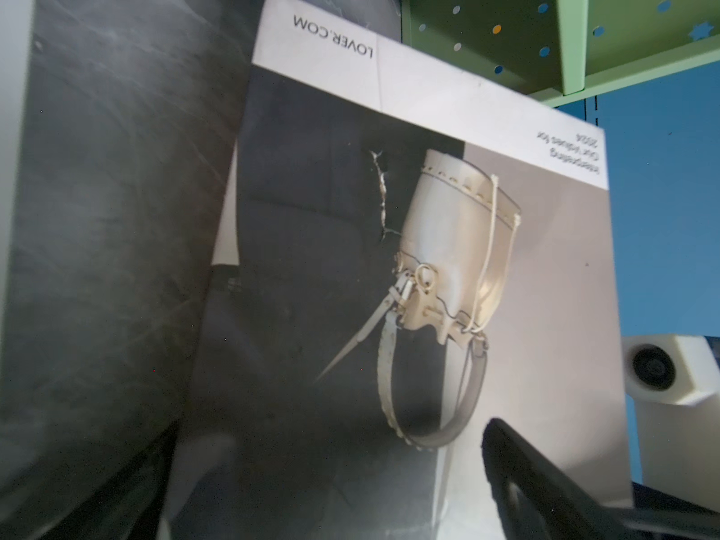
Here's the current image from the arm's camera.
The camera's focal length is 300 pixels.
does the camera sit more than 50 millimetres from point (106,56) yep
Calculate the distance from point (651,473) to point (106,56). approx. 294 millimetres
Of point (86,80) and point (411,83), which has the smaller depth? point (86,80)
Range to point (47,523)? approx. 80 millimetres
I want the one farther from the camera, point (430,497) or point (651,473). point (651,473)
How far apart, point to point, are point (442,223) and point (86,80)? approx. 127 millimetres
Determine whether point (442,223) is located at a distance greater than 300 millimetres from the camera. nope
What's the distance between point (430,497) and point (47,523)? approx. 112 millimetres
